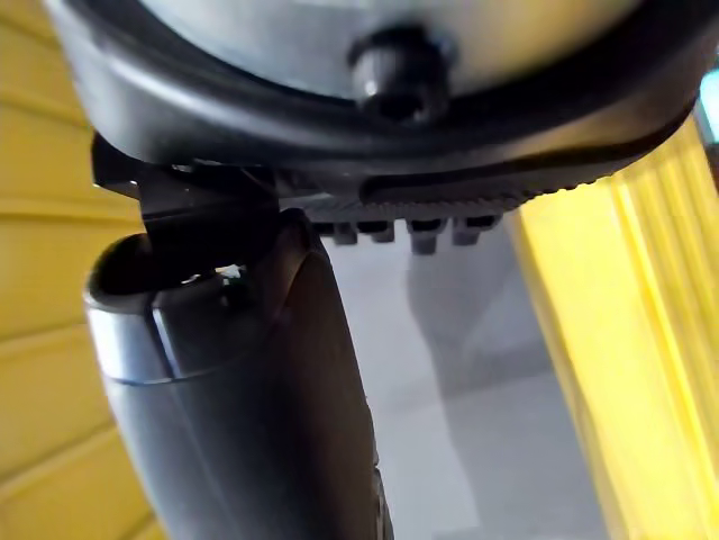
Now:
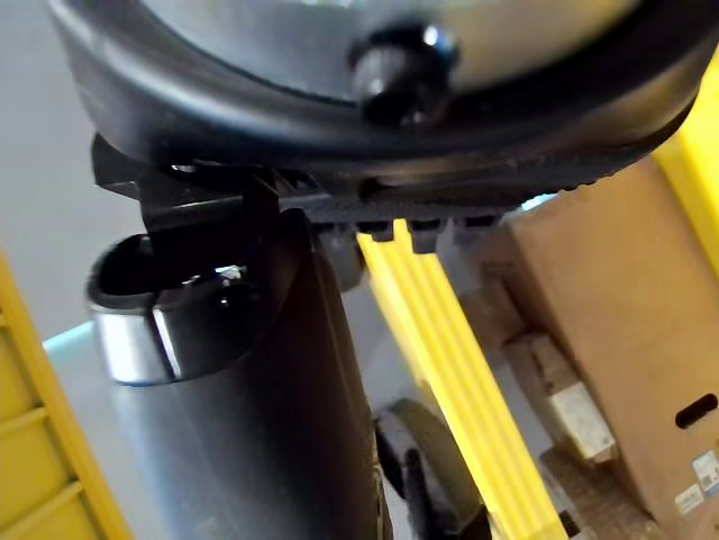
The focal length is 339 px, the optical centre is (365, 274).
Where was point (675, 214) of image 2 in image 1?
out of view
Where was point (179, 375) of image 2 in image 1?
moved
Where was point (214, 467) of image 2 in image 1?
moved
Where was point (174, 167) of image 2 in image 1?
on the gripper
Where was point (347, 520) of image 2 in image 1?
on the gripper
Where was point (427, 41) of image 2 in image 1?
moved
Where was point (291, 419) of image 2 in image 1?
on the gripper
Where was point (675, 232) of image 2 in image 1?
out of view
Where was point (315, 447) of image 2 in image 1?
on the gripper
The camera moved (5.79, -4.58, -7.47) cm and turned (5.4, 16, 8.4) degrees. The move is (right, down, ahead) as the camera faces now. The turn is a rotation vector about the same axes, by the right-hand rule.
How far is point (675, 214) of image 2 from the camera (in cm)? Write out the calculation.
In image 1: out of view, so can't triangulate
Depth ≈ 50.9 cm
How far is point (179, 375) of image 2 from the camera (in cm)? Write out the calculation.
In image 1: it moved, so can't triangulate
Depth ≈ 5.4 cm
